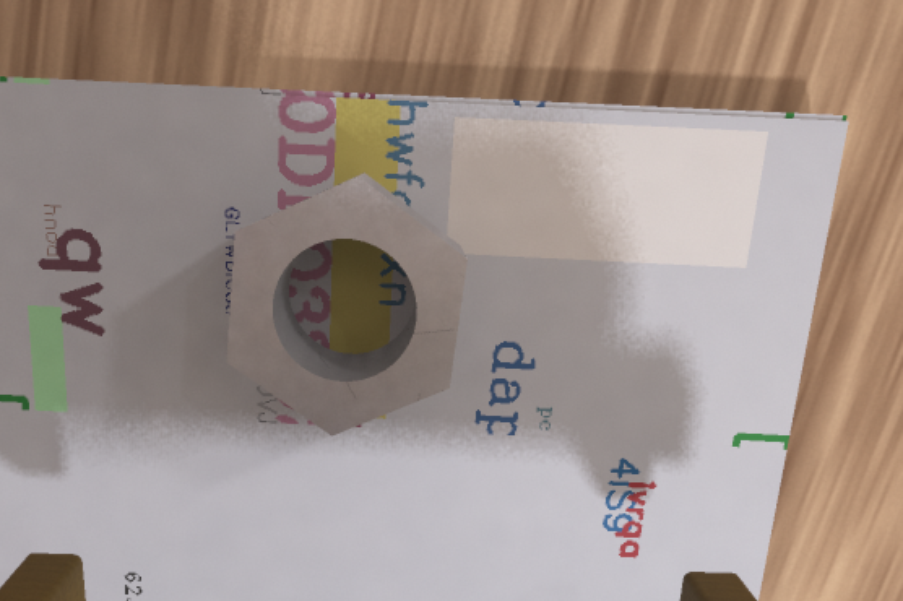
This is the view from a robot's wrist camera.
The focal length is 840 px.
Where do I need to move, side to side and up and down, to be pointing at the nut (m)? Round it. left by 0.01 and up by 0.04
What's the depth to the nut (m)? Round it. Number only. 0.15
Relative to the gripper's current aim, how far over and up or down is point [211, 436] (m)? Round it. left by 0.03 and up by 0.02
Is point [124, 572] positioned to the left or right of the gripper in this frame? left
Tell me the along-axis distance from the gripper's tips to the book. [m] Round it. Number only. 0.03
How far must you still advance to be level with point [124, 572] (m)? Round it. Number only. 0.03
